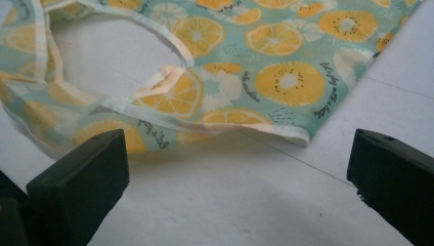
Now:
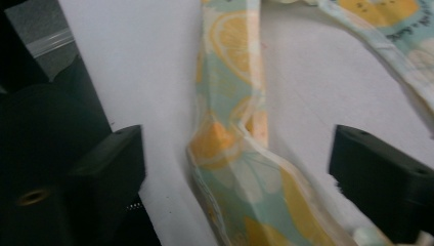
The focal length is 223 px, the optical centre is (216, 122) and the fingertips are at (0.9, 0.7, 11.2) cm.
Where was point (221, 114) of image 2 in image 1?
[6, 69]
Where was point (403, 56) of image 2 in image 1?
[148, 18]
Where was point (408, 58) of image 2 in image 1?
[150, 18]
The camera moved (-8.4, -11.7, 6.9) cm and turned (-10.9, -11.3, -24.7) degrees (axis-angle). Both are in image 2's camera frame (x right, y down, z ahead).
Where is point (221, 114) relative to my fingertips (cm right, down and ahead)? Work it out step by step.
In image 1: (6, 69)
Lens distortion: small
Corrected for the turn = (6, 69) rotated by (10.9, 11.3, 24.7) degrees = (107, -39)
Shift in y = -39 - 114 = -153 px
Pixels from centre = -39 - 122 = -161 px
Depth = (focal length * move down - pixels from centre * move ahead) / shift = (223 * (-11.7) - (-161) * 6.9) / (-153) = (-2609.1 - (-1110.9)) / (-153) = -1498.2 / (-153) = 9.8 cm
Right of the camera = (x - centre x) * depth / focal length = (221 - 216) * 9.8 / 223 = 0.2 cm
Down from the camera = (y - centre y) * depth / focal length = (114 - 122) * 9.8 / 223 = -0.4 cm
Offset = (right, down, depth) - fingertips = (0.2, -0.4, 9.8) - (0.9, 0.7, 11.2) = (-0.7, -1.1, -1.4) cm
Is that point where the fingertips would close? maybe
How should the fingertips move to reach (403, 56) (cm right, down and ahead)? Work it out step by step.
In image 1: (148, 18)
Lens distortion: small
Corrected for the turn = (148, 18) rotated by (10.9, 11.3, 24.7) degrees = (251, -48)
Shift in x = 251 - 403 = -152 px
Pixels from centre = 251 - 216 = 35 px
Depth = (focal length * move right - pixels from centre * move ahead) / shift = (223 * (-8.4) - 35 * 6.9) / (-152) = (-1873.2 - 241.5) / (-152) = -2114.7 / (-152) = 13.9 cm
Right of the camera = (x - centre x) * depth / focal length = (403 - 216) * 13.9 / 223 = 11.7 cm
Down from the camera = (y - centre y) * depth / focal length = (56 - 122) * 13.9 / 223 = -4.1 cm
Offset = (right, down, depth) - fingertips = (11.7, -4.1, 13.9) - (0.9, 0.7, 11.2) = (10.8, -4.8, 2.7) cm
Is that point where the fingertips would close? no
